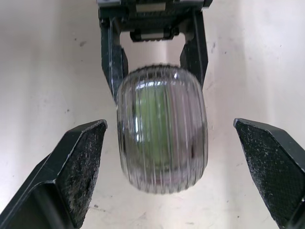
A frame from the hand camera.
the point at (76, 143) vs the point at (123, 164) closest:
The point at (76, 143).
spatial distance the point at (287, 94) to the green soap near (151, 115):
173 millimetres.
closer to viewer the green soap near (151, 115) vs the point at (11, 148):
The green soap near (151, 115).
